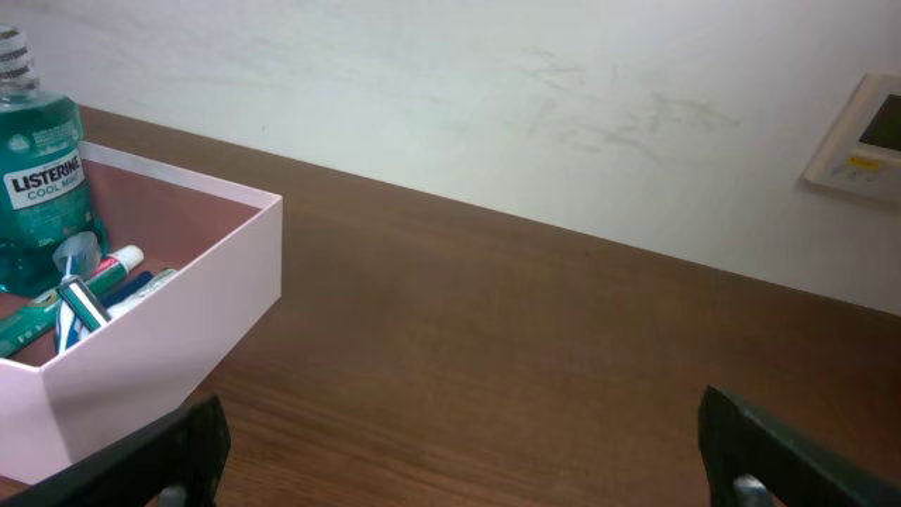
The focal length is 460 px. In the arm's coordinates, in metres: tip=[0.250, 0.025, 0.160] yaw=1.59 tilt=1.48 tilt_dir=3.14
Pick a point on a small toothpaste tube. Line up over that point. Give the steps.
Small toothpaste tube: at (30, 323)
Where the gripper would land: below the picture
Error right in the picture ≈ -0.241 m
Error up in the picture ≈ 0.164 m
Picture right, in the arm's axes = (cos(yaw), sin(yaw)) = (cos(1.59), sin(1.59)) = (-0.019, 1.000)
Picture up, in the arm's axes = (-sin(yaw), cos(yaw)) = (-1.000, -0.019)
Move = error right * picture right + error up * picture up = -0.241 * (-0.019, 1.000) + 0.164 * (-1.000, -0.019) = (-0.159, -0.244) m
New position = tip + move = (0.250, 0.025) + (-0.159, -0.244) = (0.091, -0.219) m
Length of the move = sqrt((-0.159)^2 + (-0.244)^2) = 0.291 m
Lined up before the move (within 0.02 m)? 0.291 >= 0.02, so no
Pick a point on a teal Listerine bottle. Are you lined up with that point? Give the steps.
Teal Listerine bottle: at (45, 196)
Where the gripper would land: below the picture
Error right in the picture ≈ -0.258 m
Error up in the picture ≈ 0.218 m
Picture right, in the arm's axes = (cos(yaw), sin(yaw)) = (cos(1.59), sin(1.59)) = (-0.019, 1.000)
Picture up, in the arm's axes = (-sin(yaw), cos(yaw)) = (-1.000, -0.019)
Move = error right * picture right + error up * picture up = -0.258 * (-0.019, 1.000) + 0.218 * (-1.000, -0.019) = (-0.213, -0.262) m
New position = tip + move = (0.250, 0.025) + (-0.213, -0.262) = (0.037, -0.237) m
Length of the move = sqrt((-0.213)^2 + (-0.262)^2) = 0.338 m
Lined up (within 0.02 m)? 0.338 >= 0.02, so no
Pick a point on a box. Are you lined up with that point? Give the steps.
Box: at (79, 396)
Where the gripper would land: below the picture
Error right in the picture ≈ -0.143 m
Error up in the picture ≈ 0.076 m
Picture right, in the arm's axes = (cos(yaw), sin(yaw)) = (cos(1.59), sin(1.59)) = (-0.019, 1.000)
Picture up, in the arm's axes = (-sin(yaw), cos(yaw)) = (-1.000, -0.019)
Move = error right * picture right + error up * picture up = -0.143 * (-0.019, 1.000) + 0.076 * (-1.000, -0.019) = (-0.073, -0.144) m
New position = tip + move = (0.250, 0.025) + (-0.073, -0.144) = (0.177, -0.119) m
Length of the move = sqrt((-0.073)^2 + (-0.144)^2) = 0.161 m
Lined up (within 0.02 m)? 0.161 >= 0.02, so no
